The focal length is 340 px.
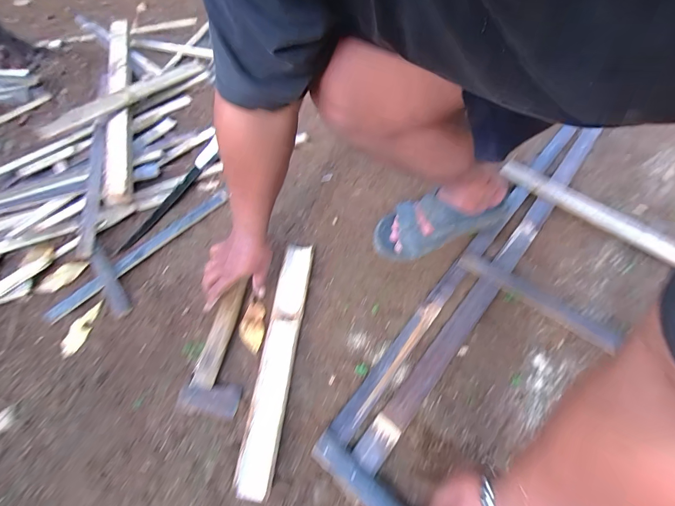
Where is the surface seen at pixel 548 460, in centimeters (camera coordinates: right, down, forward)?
(13.8, 13.5, 21.9)

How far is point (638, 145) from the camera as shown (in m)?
0.828

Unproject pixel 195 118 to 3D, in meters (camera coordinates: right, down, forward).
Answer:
(-0.406, -0.384, 0.962)

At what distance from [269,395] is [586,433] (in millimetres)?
430

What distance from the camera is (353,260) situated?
672 millimetres

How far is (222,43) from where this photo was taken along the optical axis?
293 mm

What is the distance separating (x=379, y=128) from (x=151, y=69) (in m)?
0.982

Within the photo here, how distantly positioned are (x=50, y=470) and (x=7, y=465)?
79 millimetres

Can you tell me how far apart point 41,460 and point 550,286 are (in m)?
0.878

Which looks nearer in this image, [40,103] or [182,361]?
[182,361]

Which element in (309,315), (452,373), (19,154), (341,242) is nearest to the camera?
(452,373)

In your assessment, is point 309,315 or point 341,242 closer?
point 309,315

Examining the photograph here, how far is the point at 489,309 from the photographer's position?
23.52 inches

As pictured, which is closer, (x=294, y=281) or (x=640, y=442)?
(x=640, y=442)

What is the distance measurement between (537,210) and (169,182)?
2.743 feet

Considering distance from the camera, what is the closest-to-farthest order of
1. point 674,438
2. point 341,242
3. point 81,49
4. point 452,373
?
point 674,438 → point 452,373 → point 341,242 → point 81,49

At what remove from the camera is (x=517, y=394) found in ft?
1.693

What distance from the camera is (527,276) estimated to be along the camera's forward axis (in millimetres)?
628

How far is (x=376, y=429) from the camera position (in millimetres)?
489

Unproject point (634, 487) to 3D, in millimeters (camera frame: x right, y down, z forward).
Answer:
(141, 112, 160)

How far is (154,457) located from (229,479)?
0.123 m

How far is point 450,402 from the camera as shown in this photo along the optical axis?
51.4cm

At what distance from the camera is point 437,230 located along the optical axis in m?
0.650
